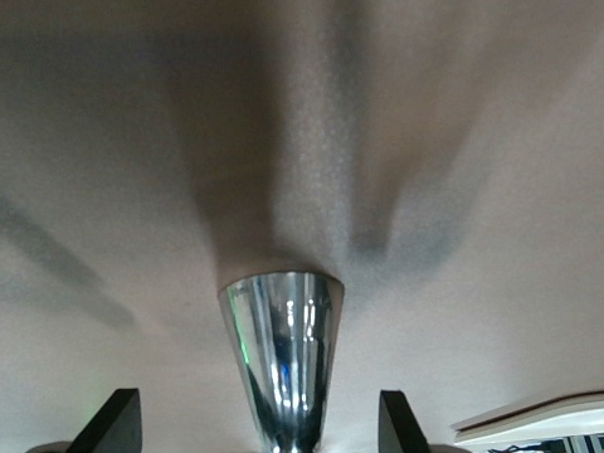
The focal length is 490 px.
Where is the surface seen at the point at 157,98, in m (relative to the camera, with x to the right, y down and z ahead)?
(-0.023, -0.021, 0.078)

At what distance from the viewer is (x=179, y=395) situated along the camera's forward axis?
28.6 centimetres

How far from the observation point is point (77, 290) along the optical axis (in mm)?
140

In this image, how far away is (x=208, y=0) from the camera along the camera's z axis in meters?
0.064

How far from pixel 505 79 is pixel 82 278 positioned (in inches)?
4.54

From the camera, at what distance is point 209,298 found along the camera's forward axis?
155 millimetres

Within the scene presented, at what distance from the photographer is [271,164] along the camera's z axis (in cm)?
9.6

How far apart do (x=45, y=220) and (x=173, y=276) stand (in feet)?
0.132

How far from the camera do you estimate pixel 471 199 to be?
11.4 centimetres

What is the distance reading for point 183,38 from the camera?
0.226ft

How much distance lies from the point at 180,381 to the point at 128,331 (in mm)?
88

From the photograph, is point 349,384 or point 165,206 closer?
point 165,206

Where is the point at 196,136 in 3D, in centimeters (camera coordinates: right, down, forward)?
(-1.9, -1.6, 8.7)

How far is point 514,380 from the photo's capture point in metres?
0.329

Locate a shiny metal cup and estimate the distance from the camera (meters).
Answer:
(283, 356), 0.138 meters

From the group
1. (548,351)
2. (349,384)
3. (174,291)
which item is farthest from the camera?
(349,384)

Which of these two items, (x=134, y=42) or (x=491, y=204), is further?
(x=491, y=204)

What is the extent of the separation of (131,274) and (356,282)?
0.221 feet
